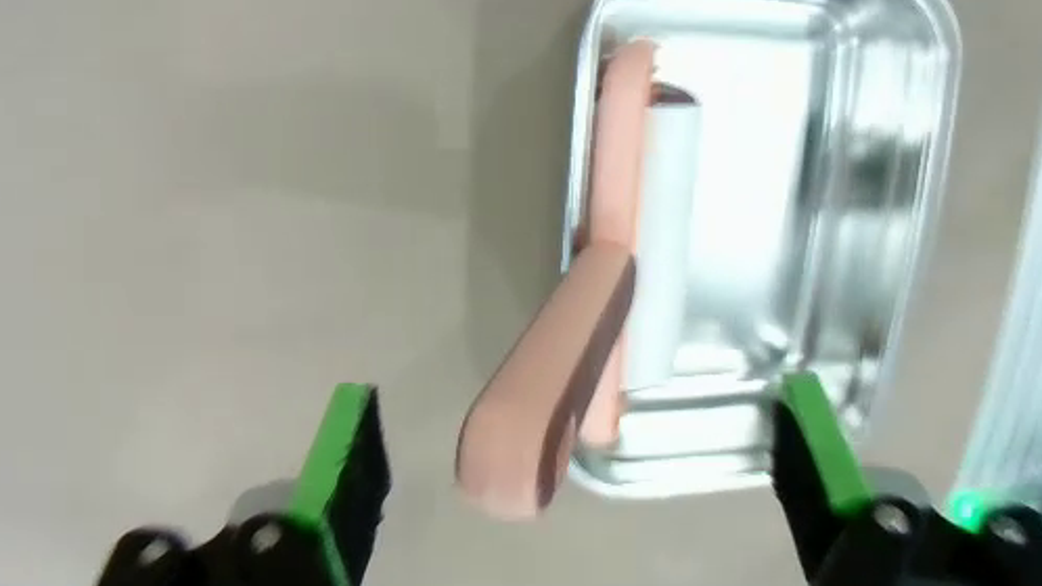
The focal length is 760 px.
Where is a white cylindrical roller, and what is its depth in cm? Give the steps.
Position in the image: (655, 323)
Edge pixels: (649, 384), (677, 90)
Size in pixels = √((677 - 649)² + (384 - 90)²) = 295 px
Physical size ≈ 10.0 cm
Distance from the camera = focal length × physical size / size in pixels = 760 × 10.0 / 295 = 25.8 cm
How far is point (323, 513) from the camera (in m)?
0.099
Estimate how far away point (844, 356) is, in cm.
28.6
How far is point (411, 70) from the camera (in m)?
0.259
